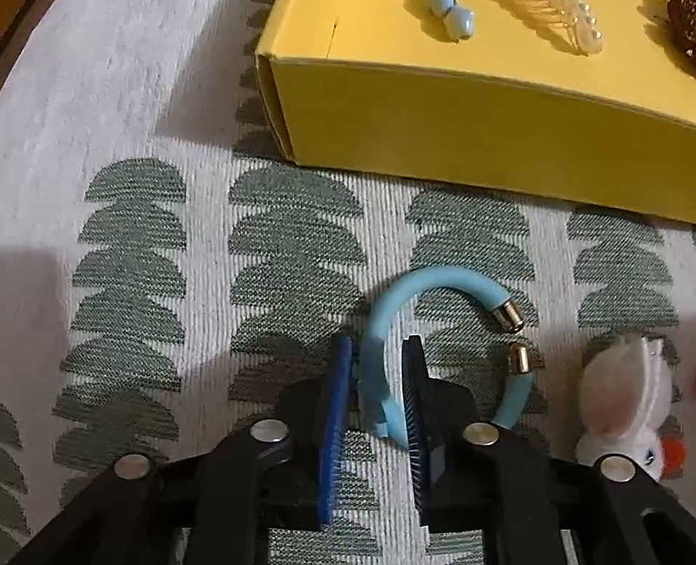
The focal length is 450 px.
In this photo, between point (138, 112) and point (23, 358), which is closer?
point (23, 358)

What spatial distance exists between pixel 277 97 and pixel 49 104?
0.452 feet

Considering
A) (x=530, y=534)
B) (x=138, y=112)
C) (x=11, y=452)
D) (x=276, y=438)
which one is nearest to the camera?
(x=530, y=534)

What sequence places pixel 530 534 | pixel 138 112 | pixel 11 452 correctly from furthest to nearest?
1. pixel 138 112
2. pixel 11 452
3. pixel 530 534

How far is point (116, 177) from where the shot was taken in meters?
0.15

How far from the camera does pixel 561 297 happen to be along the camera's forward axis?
150 millimetres

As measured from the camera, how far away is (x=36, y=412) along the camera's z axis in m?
0.13

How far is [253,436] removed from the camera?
0.257 feet

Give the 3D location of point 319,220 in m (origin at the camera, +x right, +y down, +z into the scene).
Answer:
(-0.010, -0.021, 0.151)

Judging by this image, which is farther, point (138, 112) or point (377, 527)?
point (138, 112)

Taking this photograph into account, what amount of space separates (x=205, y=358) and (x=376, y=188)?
0.08 metres

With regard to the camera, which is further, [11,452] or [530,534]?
[11,452]

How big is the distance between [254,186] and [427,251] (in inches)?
2.53

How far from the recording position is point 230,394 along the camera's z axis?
0.14 meters

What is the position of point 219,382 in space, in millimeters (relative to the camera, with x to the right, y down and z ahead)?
(-42, 33, 139)

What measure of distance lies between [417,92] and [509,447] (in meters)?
0.09

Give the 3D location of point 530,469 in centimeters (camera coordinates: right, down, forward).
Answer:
(3.0, 3.2, 6.6)

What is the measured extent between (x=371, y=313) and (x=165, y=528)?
3.70 inches

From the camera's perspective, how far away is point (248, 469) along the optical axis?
2.72 inches

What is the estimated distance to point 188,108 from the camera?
0.16 meters

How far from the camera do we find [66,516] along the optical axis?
0.06 m

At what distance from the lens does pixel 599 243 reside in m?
0.15

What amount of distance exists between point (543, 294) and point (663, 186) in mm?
59
